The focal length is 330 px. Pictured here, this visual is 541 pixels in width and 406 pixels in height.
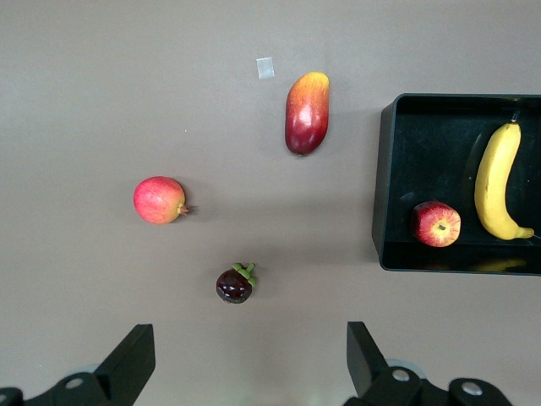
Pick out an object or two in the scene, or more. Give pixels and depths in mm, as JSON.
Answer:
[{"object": "tray", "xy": [388, 178], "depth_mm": 453}, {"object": "apple", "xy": [436, 223], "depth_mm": 485}, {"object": "banana", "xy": [497, 179], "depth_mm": 491}]

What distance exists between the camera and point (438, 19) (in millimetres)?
477

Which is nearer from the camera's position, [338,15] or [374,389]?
[374,389]

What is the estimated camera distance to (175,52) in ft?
1.67

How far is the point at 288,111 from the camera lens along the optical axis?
0.48 metres

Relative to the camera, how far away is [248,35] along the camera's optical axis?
1.629 ft

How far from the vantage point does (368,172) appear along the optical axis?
53.5 centimetres

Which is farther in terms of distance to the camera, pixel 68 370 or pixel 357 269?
pixel 68 370

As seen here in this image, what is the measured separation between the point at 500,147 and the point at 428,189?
4.59 inches

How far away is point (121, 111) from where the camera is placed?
0.54 m

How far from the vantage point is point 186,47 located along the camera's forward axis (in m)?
0.51

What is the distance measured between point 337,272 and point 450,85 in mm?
350

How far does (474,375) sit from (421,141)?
0.45 metres

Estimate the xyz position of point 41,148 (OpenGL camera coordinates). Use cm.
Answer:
(-39.9, 10.0, -56.0)

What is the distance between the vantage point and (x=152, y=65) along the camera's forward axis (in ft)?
1.69

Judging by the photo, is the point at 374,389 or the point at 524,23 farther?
the point at 524,23

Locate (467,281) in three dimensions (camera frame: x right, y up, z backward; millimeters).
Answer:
(340, -131, -570)

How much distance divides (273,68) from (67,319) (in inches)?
24.00
